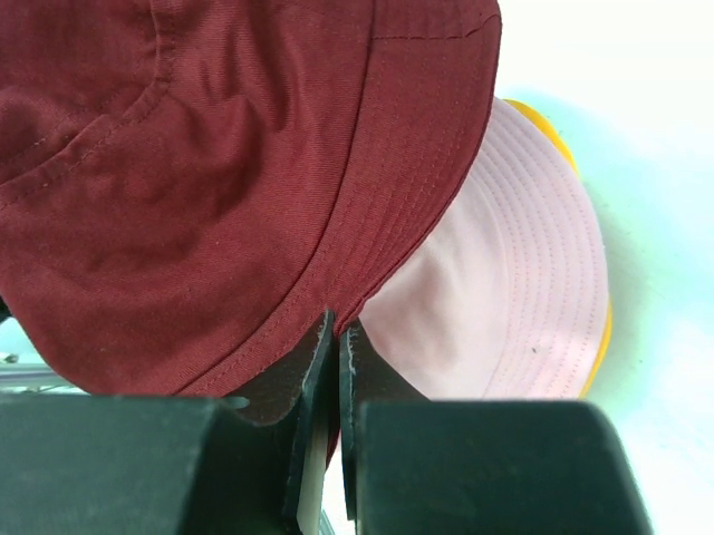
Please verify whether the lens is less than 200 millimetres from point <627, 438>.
No.
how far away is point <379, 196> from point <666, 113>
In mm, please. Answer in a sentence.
The 3D distance between point <666, 113> and point <379, 196> comes to 246 millimetres.
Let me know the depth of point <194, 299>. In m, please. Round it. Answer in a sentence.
From where the picture was taken, point <194, 299> is about 0.19 metres away.
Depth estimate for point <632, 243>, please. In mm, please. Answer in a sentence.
Point <632, 243> lies at roughly 292 millimetres from the camera.
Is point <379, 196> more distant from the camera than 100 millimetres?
Yes.
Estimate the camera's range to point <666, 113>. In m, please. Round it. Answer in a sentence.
Looking through the camera, point <666, 113> is about 0.29 metres away.
